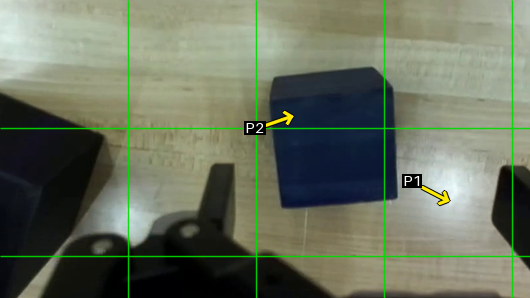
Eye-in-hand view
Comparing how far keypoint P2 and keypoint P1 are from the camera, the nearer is keypoint P2.
